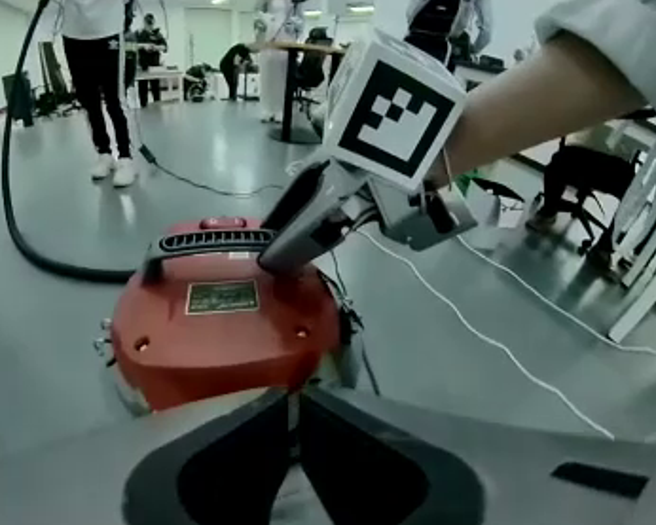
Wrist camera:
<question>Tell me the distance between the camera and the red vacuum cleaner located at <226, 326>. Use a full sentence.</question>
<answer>The red vacuum cleaner located at <226, 326> has a depth from the camera of 0.21 metres.</answer>
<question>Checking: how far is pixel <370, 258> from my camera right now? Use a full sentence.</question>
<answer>Along the camera's viewing axis, pixel <370, 258> is 1.18 metres out.</answer>
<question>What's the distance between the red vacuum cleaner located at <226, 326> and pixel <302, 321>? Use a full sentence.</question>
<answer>A straight line from the red vacuum cleaner located at <226, 326> to pixel <302, 321> would be 0.06 metres long.</answer>
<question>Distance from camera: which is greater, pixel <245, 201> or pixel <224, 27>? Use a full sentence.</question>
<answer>Between pixel <245, 201> and pixel <224, 27>, the object deeper in the scene is pixel <224, 27>.</answer>
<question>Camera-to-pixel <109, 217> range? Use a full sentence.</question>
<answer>From the lens, pixel <109, 217> is about 1.08 metres away.</answer>
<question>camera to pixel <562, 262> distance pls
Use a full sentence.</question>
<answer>Looking through the camera, pixel <562, 262> is about 1.43 metres away.</answer>
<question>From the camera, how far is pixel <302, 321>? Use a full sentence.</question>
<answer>Pixel <302, 321> has a depth from the camera of 0.23 metres.</answer>
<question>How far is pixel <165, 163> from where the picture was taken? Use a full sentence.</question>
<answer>The distance from the camera to pixel <165, 163> is 1.65 metres.</answer>
